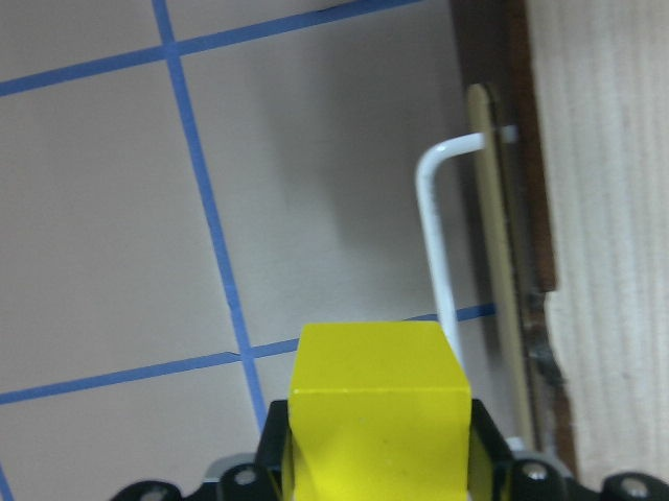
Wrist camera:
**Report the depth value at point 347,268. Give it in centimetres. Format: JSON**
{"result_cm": 38.3}

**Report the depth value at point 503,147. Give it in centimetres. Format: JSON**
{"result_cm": 19.8}

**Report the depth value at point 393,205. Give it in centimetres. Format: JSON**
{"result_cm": 37.3}

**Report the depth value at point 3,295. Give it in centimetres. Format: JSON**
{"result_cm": 38.8}

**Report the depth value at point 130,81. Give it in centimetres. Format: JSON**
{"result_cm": 35.5}

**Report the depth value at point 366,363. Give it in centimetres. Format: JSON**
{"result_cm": 14.6}

